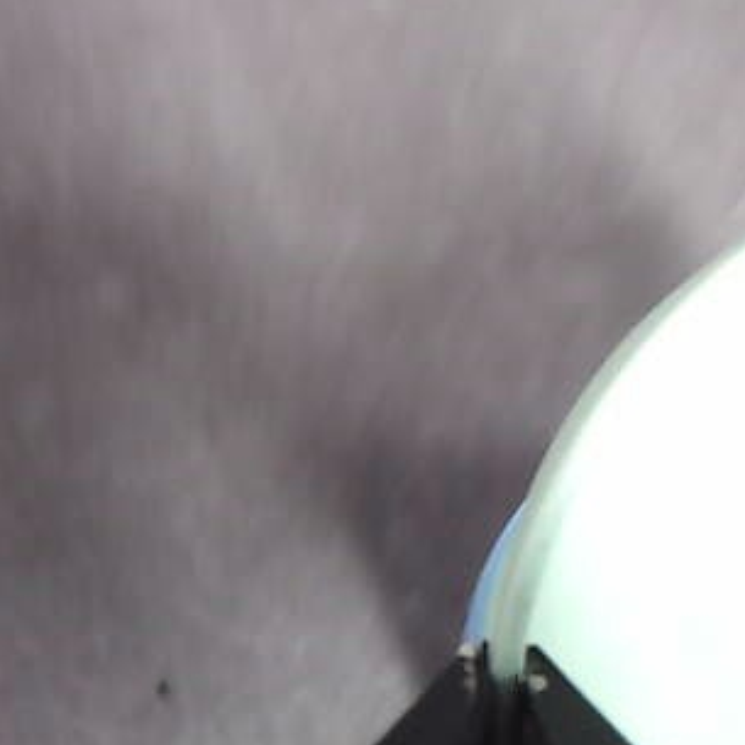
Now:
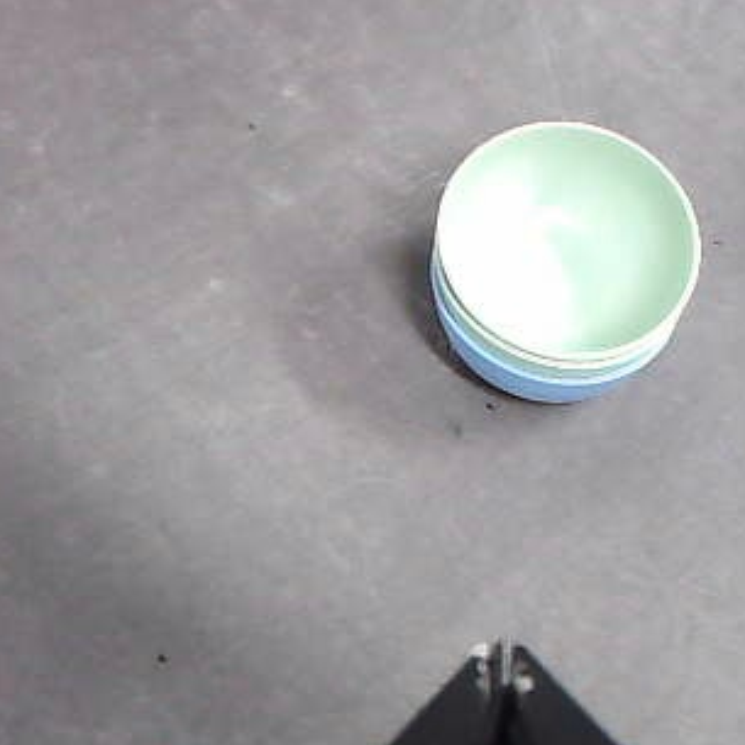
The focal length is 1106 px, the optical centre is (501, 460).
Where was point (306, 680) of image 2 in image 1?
out of view
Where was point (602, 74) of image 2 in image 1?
out of view
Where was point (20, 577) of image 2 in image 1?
out of view
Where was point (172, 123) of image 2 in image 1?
out of view
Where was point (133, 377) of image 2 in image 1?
[231, 129]
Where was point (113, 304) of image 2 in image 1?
out of view
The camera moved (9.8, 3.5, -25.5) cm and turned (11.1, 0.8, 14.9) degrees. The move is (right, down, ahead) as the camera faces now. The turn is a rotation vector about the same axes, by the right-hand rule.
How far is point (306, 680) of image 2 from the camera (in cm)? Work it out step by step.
Match in image 1: out of view, so can't triangulate
Estimated depth ≈ 53.0 cm
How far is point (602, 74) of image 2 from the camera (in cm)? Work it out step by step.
Match in image 1: out of view, so can't triangulate
Estimated depth ≈ 78.3 cm
